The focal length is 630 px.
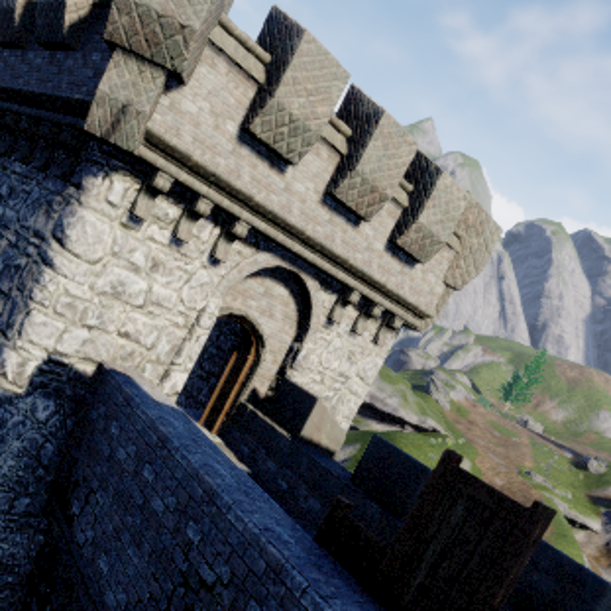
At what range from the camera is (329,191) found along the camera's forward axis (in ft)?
42.2

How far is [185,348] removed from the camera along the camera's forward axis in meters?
12.2

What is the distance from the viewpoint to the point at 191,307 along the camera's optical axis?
1215 centimetres

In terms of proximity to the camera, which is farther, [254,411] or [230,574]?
[254,411]

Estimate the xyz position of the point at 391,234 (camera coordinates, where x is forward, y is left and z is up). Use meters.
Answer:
(14.79, -1.84, 1.55)

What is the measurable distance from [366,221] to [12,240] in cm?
720

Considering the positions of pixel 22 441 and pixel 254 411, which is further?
pixel 254 411

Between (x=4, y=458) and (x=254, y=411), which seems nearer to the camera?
(x=4, y=458)

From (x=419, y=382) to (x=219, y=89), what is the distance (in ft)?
231

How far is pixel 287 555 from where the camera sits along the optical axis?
638 cm

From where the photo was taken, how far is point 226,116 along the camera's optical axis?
1079 cm

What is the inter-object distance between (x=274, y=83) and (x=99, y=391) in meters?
6.04

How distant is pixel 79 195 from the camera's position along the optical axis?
1021 cm

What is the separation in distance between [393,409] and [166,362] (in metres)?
51.9

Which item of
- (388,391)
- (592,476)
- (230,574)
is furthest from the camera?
(592,476)

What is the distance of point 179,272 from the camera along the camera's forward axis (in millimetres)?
11694

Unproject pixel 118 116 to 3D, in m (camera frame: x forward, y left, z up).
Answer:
(9.56, 2.90, 2.91)

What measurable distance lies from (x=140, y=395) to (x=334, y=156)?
6192 millimetres

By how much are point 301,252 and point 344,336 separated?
3.35 meters

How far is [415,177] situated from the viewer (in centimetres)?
1494

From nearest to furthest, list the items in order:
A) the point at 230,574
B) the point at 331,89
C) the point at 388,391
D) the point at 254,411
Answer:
the point at 230,574
the point at 331,89
the point at 254,411
the point at 388,391

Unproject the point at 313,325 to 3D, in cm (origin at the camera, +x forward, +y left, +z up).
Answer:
(1468, -12, -48)

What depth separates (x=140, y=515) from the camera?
8268 millimetres
